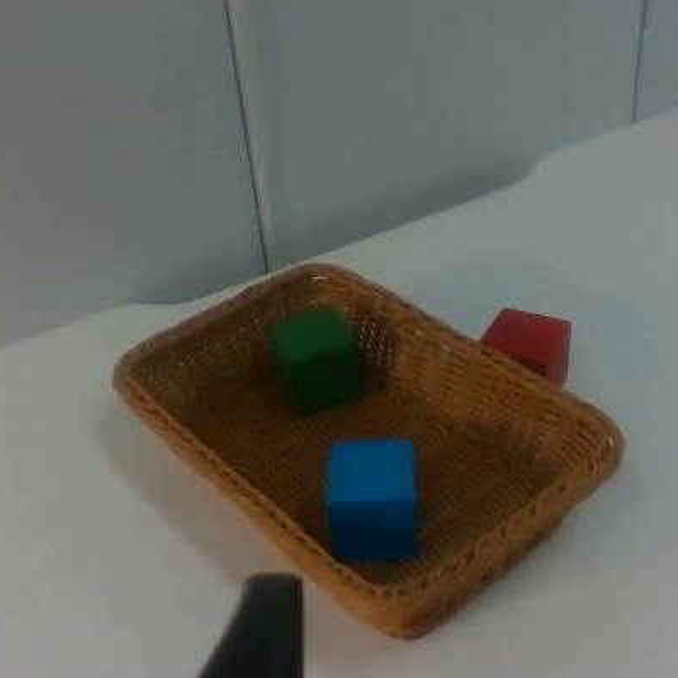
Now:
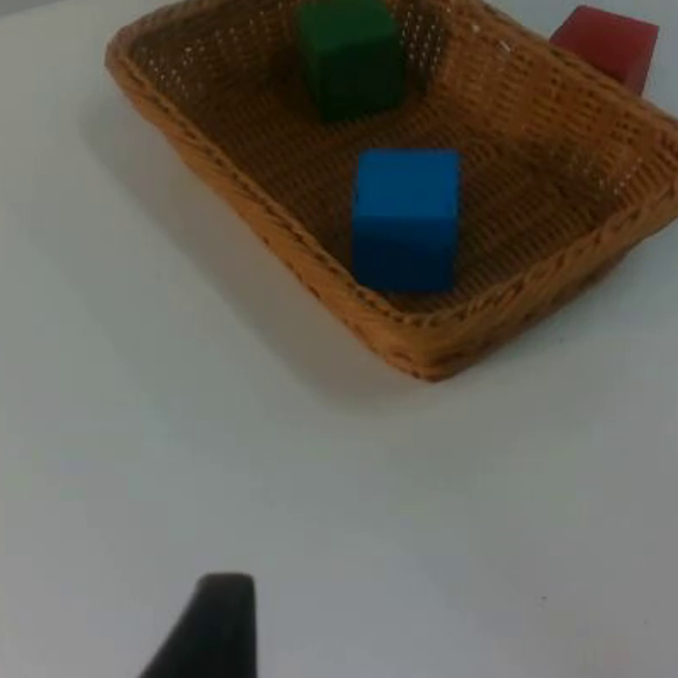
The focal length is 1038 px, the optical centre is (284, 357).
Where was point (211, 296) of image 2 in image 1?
[211, 576]
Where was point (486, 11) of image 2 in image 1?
[426, 320]
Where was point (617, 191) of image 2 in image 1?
[550, 462]
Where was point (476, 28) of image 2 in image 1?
[420, 333]
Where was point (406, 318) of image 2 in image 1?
[378, 590]
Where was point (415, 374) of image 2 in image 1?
[393, 635]
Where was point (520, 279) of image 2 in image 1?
[471, 549]
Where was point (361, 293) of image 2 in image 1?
[338, 570]
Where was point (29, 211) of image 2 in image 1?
[50, 511]
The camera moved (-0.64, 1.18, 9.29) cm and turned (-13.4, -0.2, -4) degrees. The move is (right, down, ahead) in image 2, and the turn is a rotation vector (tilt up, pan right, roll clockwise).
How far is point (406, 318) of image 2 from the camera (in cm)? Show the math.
Same point in image 1: (378, 590)
Lens distortion: small
Corrected for the turn = (378, 590) rotated by (13.4, 0.2, 4) degrees = (372, 350)
Shift in x = 372 - 406 = -34 px
Pixels from centre = 372 - 284 = 88 px
Depth = (focal length * move right - pixels from centre * move ahead) / shift = (1038 * (-0.64) - 88 * 9.29) / (-34) = (-664.32 - 817.52) / (-34) = -1481.84 / (-34) = 43.6 cm
